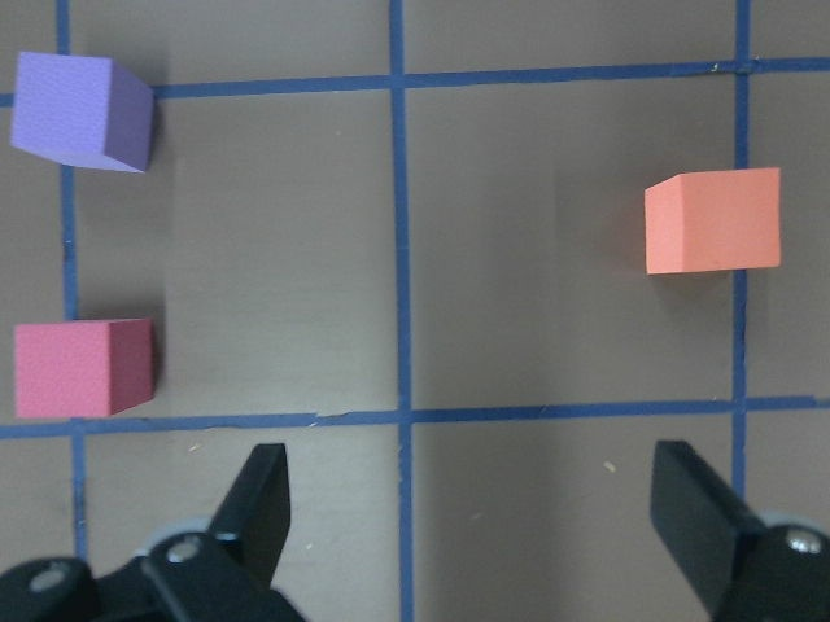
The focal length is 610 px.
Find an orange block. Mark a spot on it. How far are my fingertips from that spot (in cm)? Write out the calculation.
Where the fingertips would meet: at (469, 456), depth ≈ 15.9 cm
Orange block: at (713, 219), depth ≈ 37.4 cm
Forward = object depth - fingertip depth = 37.4 - 15.9 = 21.5 cm
Right of the fingertips ≈ 16.6 cm
Down from the fingertips ≈ -9.4 cm
Distance = √(forward² + right² + down²) = √(21.5² + 16.6² + (-9.4)²) = 28.7 cm
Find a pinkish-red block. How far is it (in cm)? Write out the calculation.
Pixel: (84, 368)
Edges: (82, 320), (84, 416)
Size in pixels = √((84 - 82)² + (416 - 320)²) = 96 px
Physical size ≈ 6.1 cm
Depth = focal length × physical size / size in pixels = 610 × 6.1 / 96 = 38.8 cm
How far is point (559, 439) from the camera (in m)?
0.440
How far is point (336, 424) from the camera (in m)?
0.442
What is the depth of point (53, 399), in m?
0.383
